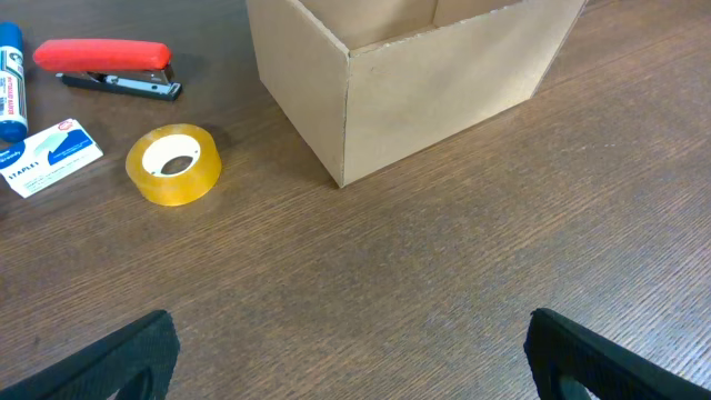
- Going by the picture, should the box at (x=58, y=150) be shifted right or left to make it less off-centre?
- Right.
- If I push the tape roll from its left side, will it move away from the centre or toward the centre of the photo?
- Toward the centre.
